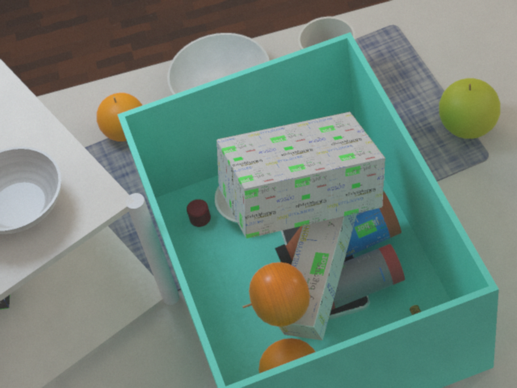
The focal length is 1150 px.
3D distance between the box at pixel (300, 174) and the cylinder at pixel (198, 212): 0.25 meters
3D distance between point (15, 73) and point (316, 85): 1.43 meters
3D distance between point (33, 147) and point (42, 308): 0.22 meters
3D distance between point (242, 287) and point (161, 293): 0.10 meters
